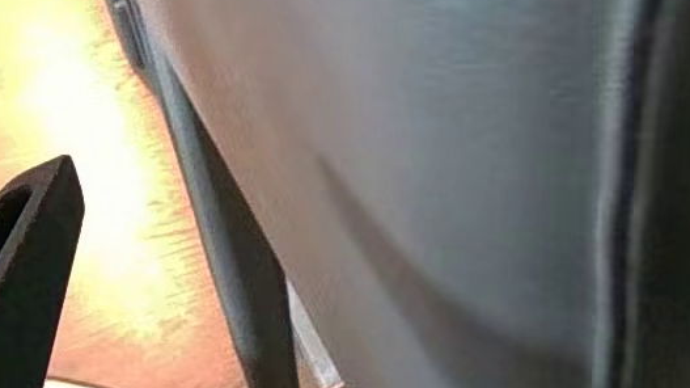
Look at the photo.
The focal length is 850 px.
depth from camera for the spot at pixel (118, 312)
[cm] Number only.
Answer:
88.0
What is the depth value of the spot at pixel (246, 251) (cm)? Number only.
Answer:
54.7
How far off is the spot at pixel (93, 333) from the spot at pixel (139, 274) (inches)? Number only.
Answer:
3.2
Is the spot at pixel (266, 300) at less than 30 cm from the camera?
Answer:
No.
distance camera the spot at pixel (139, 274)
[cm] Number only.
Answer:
91.2
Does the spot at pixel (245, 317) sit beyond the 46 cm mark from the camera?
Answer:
Yes.
